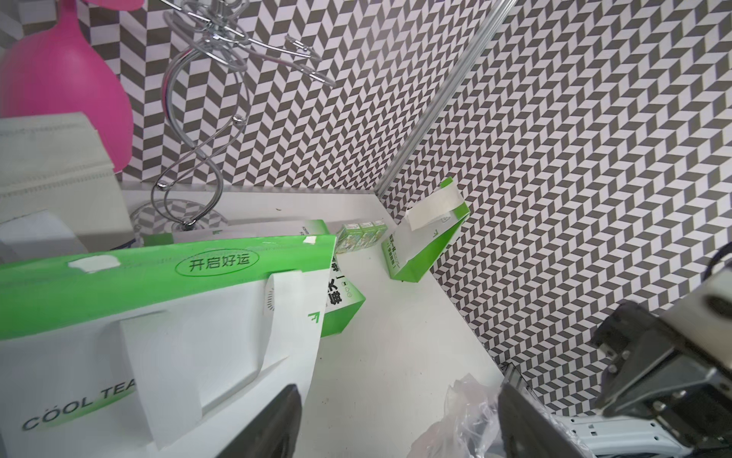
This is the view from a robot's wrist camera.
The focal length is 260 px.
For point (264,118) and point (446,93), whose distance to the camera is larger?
Point (446,93)
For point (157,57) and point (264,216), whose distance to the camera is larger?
Point (264,216)
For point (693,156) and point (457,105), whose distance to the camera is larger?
Point (457,105)
